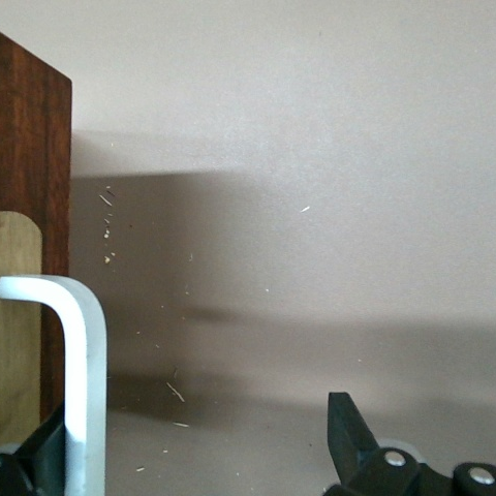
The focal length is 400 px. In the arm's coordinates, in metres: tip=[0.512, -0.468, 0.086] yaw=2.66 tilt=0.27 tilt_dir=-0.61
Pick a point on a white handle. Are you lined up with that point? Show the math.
White handle: at (74, 304)
Spot straight below the gripper: (261, 340)
Gap right in the image ≈ -0.028 m
Gap up in the image ≈ 0.049 m
Image right, in the arm's axes = (cos(yaw), sin(yaw)) = (cos(2.66), sin(2.66)) = (-0.886, 0.463)
Image up, in the arm's axes = (-sin(yaw), cos(yaw)) = (-0.463, -0.886)
Move = gap right × image right + gap up × image up = -0.028 × (-0.886, 0.463) + 0.049 × (-0.463, -0.886) = (0.002, -0.056) m
Goal = tip + move = (0.512, -0.468) + (0.002, -0.056) = (0.514, -0.524) m
Length of the move = √(0.002² + (-0.056)²) = 0.056 m
Lined up (within 0.02 m)? 0.056 ≥ 0.02, so no
